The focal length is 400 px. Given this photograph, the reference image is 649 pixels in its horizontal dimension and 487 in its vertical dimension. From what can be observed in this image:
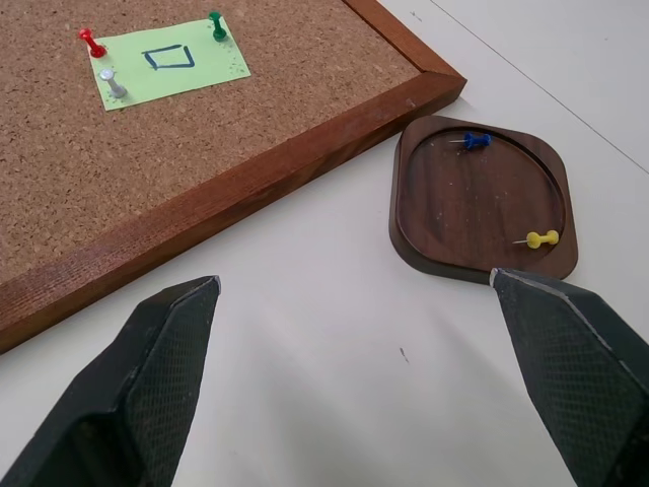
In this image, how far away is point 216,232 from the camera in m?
0.177

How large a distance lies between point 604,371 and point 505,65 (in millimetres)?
258

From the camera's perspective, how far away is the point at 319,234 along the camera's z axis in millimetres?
185

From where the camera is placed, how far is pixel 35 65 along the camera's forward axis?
199 mm

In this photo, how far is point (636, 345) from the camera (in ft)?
0.209

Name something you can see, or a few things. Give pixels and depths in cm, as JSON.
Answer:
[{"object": "blue pin", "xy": [473, 141], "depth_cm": 20.7}, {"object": "yellow pin", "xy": [541, 239], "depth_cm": 18.2}, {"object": "tray", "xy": [481, 197], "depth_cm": 19.6}, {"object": "grey pushpin", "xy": [114, 84], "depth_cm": 19.1}, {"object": "green pushpin", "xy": [216, 24], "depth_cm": 21.5}, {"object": "red pushpin", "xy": [90, 44], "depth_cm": 20.1}]

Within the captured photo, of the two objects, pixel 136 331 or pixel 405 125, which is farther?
pixel 405 125

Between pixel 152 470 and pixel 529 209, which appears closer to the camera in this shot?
pixel 152 470

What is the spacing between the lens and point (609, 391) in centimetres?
6.2

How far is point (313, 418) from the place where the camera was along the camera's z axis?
15.0 centimetres

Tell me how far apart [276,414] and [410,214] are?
0.103m

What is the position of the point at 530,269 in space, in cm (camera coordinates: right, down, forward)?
(9.7, 1.1, 18.0)

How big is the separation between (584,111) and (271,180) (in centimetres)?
21.6

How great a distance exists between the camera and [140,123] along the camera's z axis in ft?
0.627

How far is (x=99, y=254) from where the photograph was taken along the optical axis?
6.20 inches

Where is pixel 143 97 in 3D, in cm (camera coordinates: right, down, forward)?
(-8.8, -7.3, 19.8)

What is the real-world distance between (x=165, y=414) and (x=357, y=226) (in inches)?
5.28
